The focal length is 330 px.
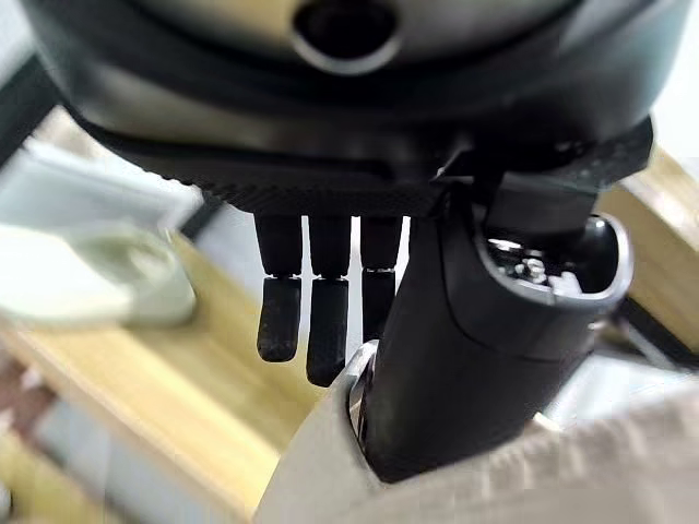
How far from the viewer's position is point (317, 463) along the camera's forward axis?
0.282 ft

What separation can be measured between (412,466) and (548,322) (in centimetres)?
5.6

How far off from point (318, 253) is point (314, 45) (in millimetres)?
107

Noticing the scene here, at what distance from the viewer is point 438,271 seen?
0.061 m

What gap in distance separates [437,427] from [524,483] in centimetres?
2.3

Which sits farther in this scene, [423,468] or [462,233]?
[423,468]

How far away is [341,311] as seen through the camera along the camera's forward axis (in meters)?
0.151

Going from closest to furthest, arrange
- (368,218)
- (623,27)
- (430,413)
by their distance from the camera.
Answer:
(623,27), (430,413), (368,218)

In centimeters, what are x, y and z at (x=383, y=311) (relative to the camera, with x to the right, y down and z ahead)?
(0.8, 1.7, 14.8)

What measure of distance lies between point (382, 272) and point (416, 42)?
113 millimetres

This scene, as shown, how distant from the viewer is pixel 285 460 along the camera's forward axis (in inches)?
3.92

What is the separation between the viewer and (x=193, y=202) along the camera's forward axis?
1.654ft

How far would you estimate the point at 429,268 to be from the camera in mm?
63

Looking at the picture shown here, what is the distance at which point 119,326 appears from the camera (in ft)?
0.986

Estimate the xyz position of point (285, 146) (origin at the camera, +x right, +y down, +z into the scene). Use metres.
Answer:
(-0.013, -0.021, 0.054)

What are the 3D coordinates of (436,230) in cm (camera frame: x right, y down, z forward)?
(1.3, -0.8, 6.3)

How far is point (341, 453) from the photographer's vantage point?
82mm

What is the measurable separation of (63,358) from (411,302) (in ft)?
0.955

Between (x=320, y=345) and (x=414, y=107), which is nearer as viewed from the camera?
(x=414, y=107)

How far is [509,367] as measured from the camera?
60mm

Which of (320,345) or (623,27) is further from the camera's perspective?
(320,345)

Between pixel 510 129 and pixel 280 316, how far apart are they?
4.55 inches

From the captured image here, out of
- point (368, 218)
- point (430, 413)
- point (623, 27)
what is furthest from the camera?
point (368, 218)
